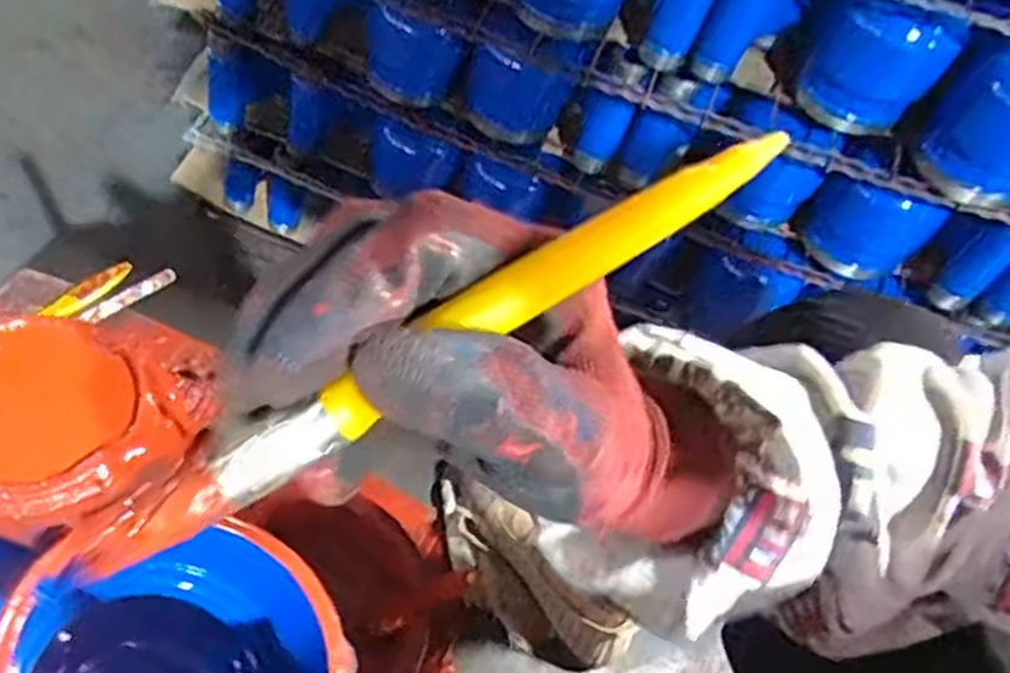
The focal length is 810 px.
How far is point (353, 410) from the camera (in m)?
0.18
